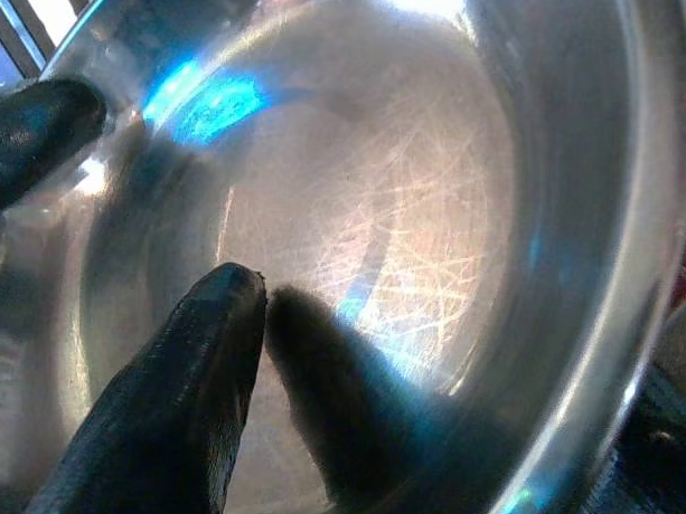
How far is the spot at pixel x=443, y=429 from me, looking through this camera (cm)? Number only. 7.3
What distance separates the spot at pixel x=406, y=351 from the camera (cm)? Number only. 8.4
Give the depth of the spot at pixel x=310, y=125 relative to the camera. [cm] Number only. 11.7
